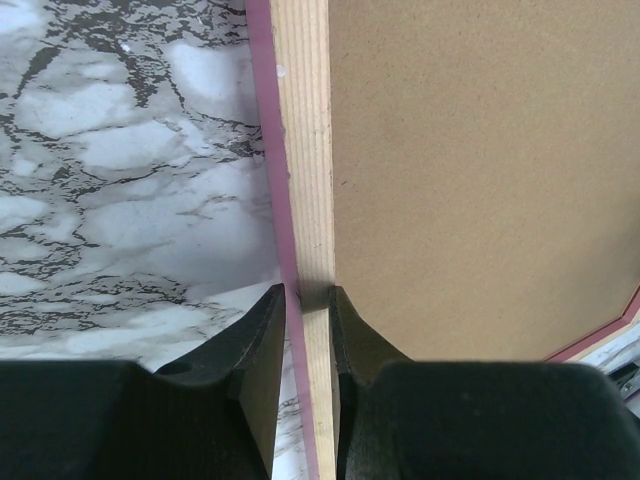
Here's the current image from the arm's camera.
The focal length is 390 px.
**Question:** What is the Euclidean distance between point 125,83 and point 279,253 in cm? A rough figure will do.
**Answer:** roughly 8 cm

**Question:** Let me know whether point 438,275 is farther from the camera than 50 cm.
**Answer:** no

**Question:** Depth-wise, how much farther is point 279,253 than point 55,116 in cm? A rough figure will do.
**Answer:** roughly 5 cm

